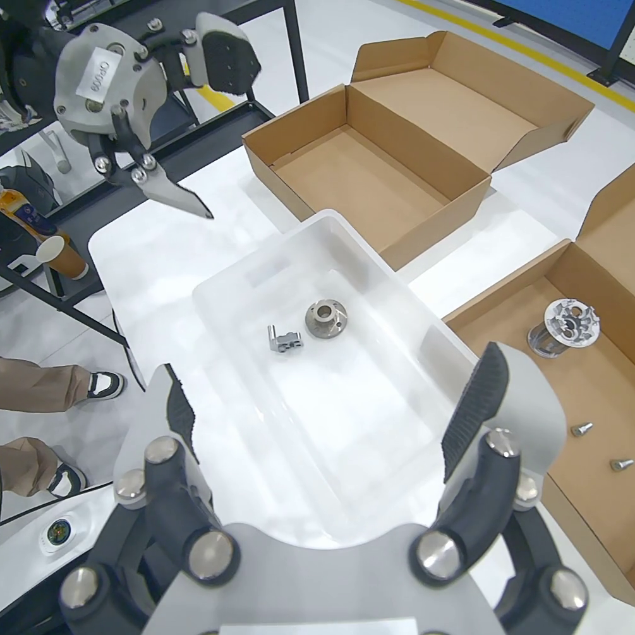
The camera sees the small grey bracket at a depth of 15 inches.
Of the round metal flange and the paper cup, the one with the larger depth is the paper cup.
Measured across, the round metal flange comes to 2 inches.
